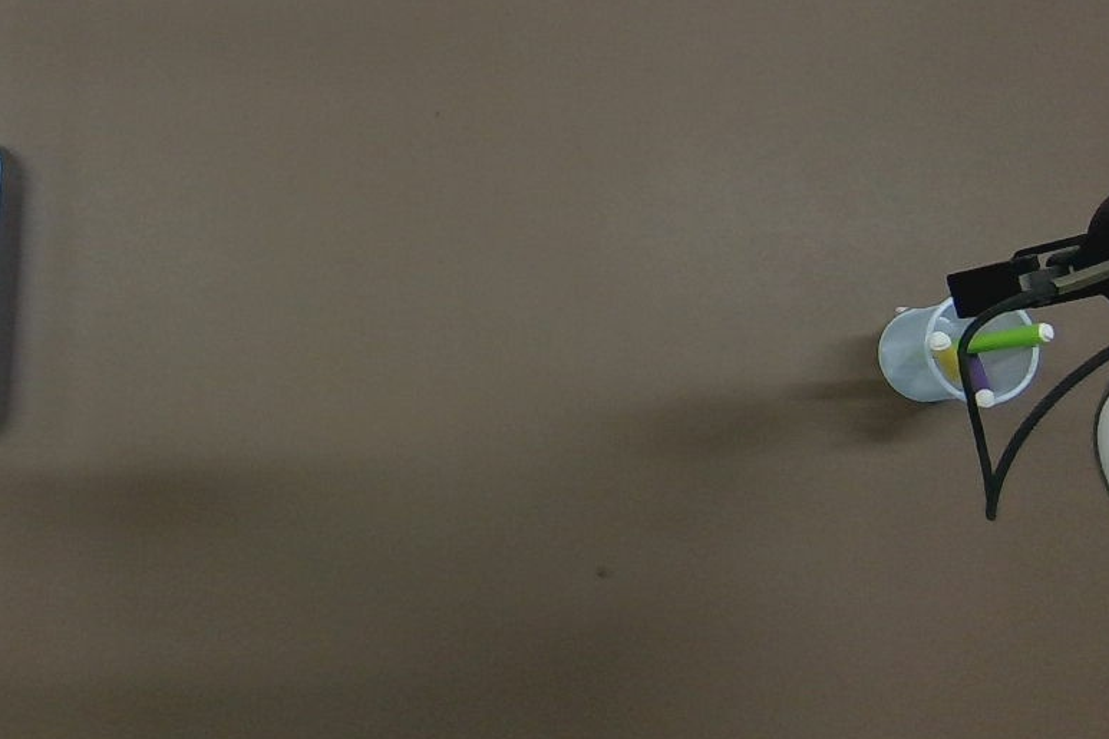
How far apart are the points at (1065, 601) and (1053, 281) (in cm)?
46.4
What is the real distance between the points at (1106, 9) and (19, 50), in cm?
101.9
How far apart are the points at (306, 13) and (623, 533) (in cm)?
55.6
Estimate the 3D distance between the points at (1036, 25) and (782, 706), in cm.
67.0
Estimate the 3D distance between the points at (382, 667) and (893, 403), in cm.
50.3
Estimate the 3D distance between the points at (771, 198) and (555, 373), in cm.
25.5
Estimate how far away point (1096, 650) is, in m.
0.848
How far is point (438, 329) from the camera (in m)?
0.883
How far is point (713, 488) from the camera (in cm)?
86.1
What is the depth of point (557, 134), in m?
0.908
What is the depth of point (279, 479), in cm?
85.7
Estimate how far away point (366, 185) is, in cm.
89.8
